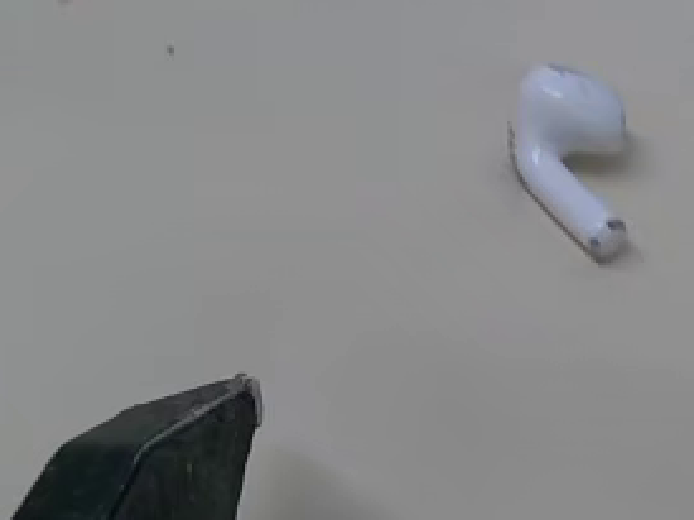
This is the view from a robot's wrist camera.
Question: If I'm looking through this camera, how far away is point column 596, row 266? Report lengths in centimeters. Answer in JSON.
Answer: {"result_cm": 12.8}

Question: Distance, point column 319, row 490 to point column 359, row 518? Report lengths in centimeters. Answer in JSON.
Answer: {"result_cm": 0.6}

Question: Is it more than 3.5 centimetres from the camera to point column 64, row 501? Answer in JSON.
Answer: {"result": true}

